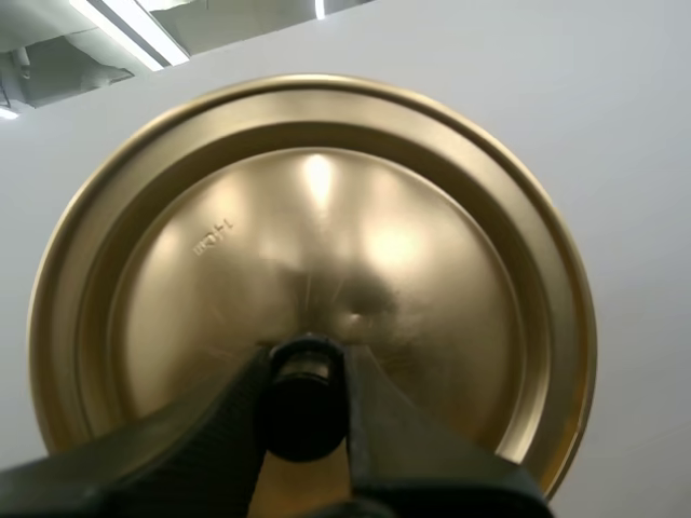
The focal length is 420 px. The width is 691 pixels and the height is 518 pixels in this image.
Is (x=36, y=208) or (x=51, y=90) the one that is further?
(x=51, y=90)

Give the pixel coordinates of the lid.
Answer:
(325, 239)

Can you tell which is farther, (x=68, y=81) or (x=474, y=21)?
(x=68, y=81)

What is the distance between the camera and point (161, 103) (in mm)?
316

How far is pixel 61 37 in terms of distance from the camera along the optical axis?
91.38 inches

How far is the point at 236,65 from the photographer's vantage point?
315 mm

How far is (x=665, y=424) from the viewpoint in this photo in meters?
0.394

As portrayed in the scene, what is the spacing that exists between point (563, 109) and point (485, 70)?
0.227ft

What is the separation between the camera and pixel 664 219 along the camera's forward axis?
348mm

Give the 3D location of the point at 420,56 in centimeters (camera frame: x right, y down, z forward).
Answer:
(5.1, -15.3, 31.8)

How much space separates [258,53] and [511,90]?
0.196 metres

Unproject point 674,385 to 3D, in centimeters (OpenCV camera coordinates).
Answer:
(30.2, 12.0, 39.1)

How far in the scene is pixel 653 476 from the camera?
39.9 centimetres

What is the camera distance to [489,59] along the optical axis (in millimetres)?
321

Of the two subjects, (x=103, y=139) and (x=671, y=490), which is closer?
(x=103, y=139)

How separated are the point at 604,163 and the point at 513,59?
0.110 m

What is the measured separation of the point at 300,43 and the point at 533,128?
0.191 metres

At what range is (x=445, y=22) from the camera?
31.9cm
